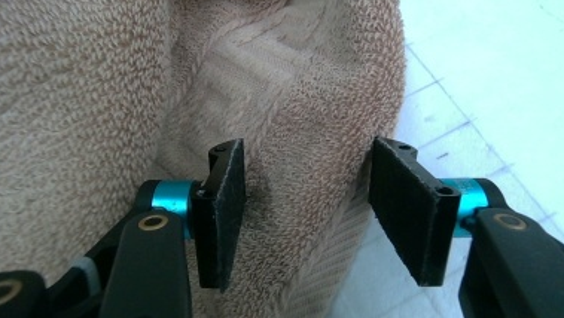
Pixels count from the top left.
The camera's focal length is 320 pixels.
Any idea how far the surface at (x=485, y=210) is from the surface at (x=232, y=300)? (in cm) Tell me briefly.
Estimated: 6.7 cm.
Which is nearest the camera out of the surface at (x=204, y=101) and the surface at (x=485, y=210)? Tell me briefly.
The surface at (x=485, y=210), it seems.
What is the direct line distance between the surface at (x=69, y=42) and the surface at (x=34, y=266)? (in cm) Tell me briefly.
About 6.0 cm apart.
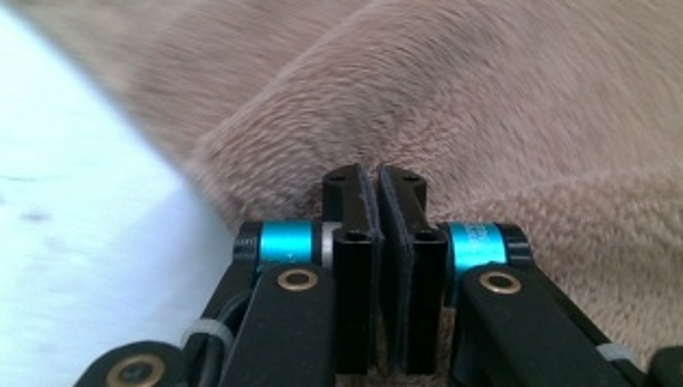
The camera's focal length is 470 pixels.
Any idea how far the surface at (x=651, y=329) is from the surface at (x=312, y=188)? (in cm) Tell me briefly.
Estimated: 7.7 cm.
Which is nearest the camera out of the surface at (x=44, y=385) and the surface at (x=212, y=311)? Tell me briefly.
The surface at (x=212, y=311), it seems.
What is the direct line distance between the surface at (x=431, y=327) and the surface at (x=44, y=385)? (in cm) Tell me briefly.
About 9.0 cm apart.
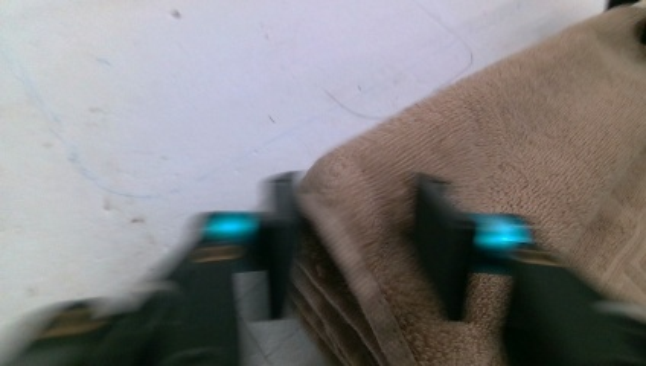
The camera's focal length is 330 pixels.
Any idea how far the surface at (x=151, y=147) is from the surface at (x=314, y=311)? (in cm) Tell me briefly.
Estimated: 10.9 cm.
Which is nearest the camera out of the surface at (x=562, y=23) and the surface at (x=11, y=235)? Tell me briefly.
The surface at (x=11, y=235), it seems.
What is the direct line distance between the surface at (x=223, y=177) and the surface at (x=11, y=235)? (in cm) Tell me briefly.
About 8.1 cm apart.
